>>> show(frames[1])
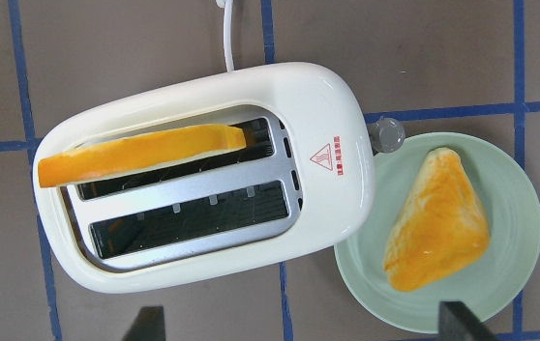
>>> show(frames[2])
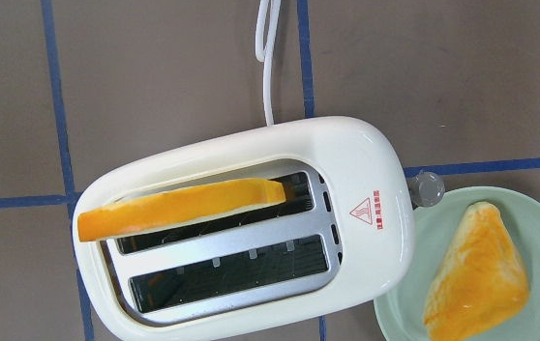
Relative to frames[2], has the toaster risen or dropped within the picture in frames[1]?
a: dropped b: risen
b: risen
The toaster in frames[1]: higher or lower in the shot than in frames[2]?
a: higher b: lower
a: higher
